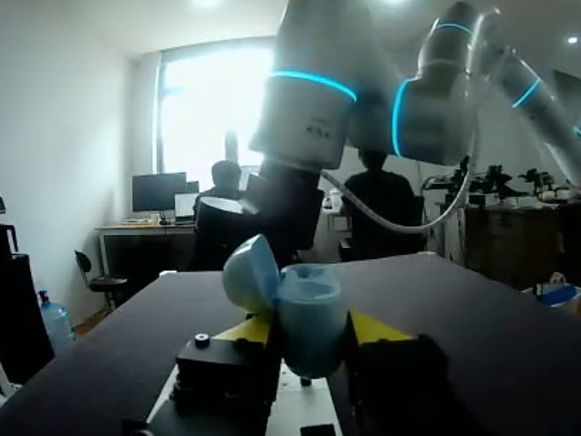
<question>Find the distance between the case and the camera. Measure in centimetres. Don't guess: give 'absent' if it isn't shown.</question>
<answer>10.6</answer>
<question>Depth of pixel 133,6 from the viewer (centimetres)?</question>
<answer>177.2</answer>
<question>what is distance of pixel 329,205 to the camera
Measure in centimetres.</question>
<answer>258.0</answer>
